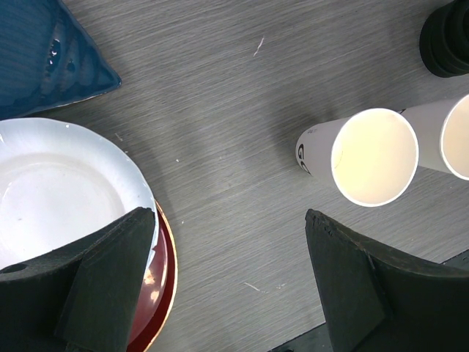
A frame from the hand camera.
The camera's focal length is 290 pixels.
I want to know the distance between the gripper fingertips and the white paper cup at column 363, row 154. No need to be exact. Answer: Looks like 9 inches.
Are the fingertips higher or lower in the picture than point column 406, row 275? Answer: In the picture, the fingertips appear higher than point column 406, row 275.
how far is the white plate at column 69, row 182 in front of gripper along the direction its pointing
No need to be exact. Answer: About 4 inches, forward only.
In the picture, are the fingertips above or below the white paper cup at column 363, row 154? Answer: In the picture, the fingertips are below the white paper cup at column 363, row 154.
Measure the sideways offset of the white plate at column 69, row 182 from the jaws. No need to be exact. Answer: 7 inches left, roughly.
